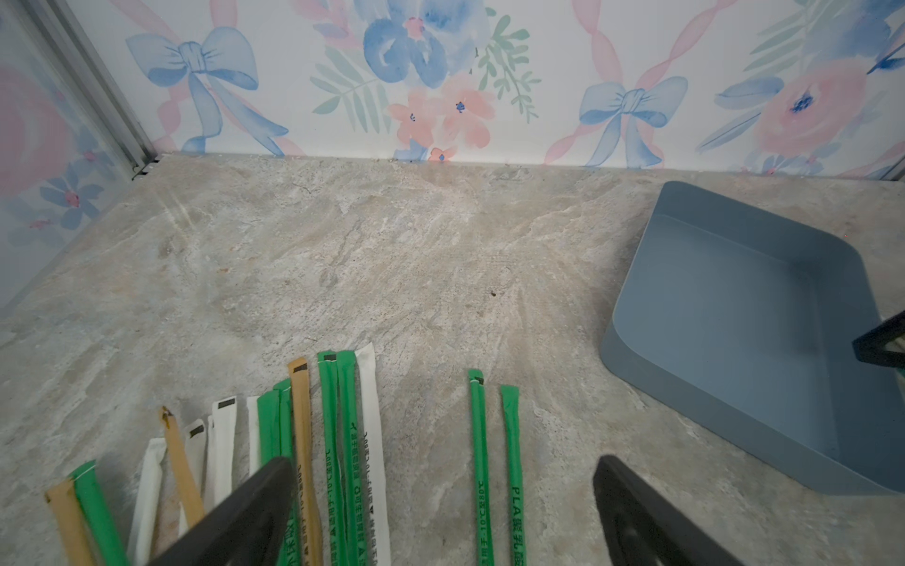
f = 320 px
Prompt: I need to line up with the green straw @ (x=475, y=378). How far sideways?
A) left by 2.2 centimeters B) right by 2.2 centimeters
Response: B)

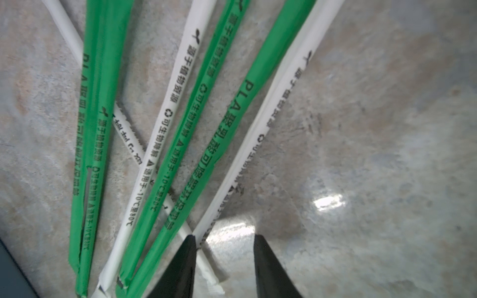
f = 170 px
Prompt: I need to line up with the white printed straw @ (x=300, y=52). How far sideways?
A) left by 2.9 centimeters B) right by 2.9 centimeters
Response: B)

